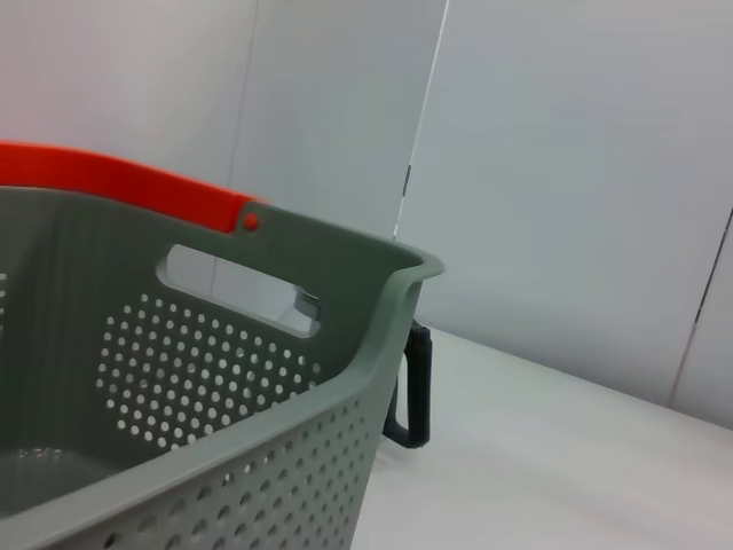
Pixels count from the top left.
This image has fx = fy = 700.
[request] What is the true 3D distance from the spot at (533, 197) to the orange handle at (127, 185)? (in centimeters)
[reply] 59.6 cm
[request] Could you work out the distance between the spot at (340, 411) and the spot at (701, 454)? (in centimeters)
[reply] 57.4 cm
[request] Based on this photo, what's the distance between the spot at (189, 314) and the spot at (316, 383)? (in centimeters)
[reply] 9.2 cm
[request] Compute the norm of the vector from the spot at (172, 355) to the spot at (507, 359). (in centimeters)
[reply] 55.0 cm
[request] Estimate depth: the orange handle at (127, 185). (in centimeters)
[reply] 40.6 cm
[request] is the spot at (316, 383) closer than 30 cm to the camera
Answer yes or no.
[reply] no
